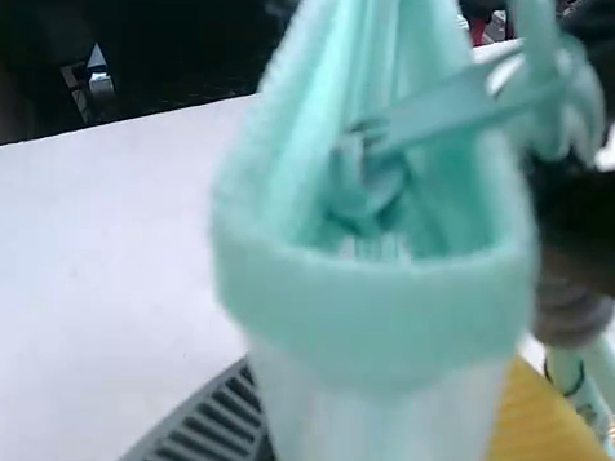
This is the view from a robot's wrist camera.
camera depth of point (40, 69)	1403 millimetres
point (213, 128) camera distance	453 millimetres
distance camera to point (598, 80)	81 millimetres
more distant: point (184, 202) or point (78, 323)	point (184, 202)
point (200, 239) depth from viewpoint	365 millimetres
distance from camera to point (36, 326)	332 millimetres
distance point (184, 202) to point (598, 80)	336 millimetres
